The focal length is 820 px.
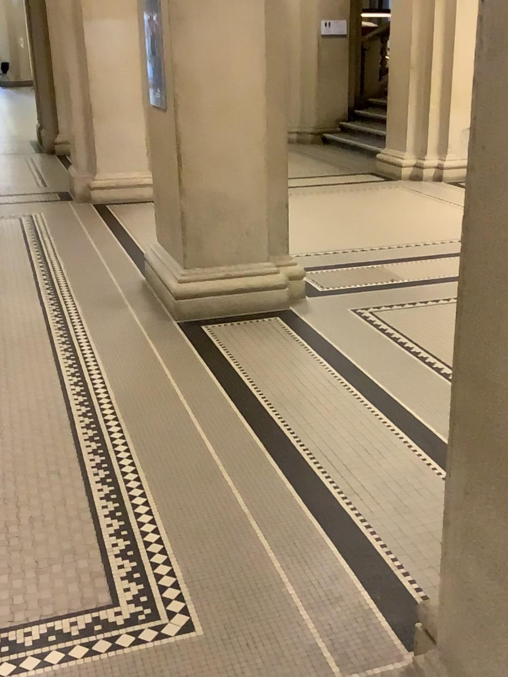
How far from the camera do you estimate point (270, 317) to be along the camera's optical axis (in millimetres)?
4799

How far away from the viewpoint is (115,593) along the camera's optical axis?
247cm

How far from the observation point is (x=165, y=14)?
449 centimetres

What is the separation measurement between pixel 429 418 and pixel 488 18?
2406 mm

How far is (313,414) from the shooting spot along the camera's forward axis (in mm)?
3626

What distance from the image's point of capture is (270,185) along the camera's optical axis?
498 cm

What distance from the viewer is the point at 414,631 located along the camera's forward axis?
2146 millimetres

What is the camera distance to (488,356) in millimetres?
1479

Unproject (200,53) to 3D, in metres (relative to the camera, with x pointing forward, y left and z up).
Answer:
(4.57, 0.29, 1.57)

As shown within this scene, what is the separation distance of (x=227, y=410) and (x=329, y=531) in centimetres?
105

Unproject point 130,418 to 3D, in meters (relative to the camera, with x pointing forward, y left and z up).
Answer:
(3.62, 0.54, -0.35)

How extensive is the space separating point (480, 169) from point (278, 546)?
1.62m

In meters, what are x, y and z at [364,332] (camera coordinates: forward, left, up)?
(4.51, -0.61, 0.03)

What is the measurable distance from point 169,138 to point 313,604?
122 inches

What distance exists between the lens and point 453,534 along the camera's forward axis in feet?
5.51

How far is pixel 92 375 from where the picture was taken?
407cm
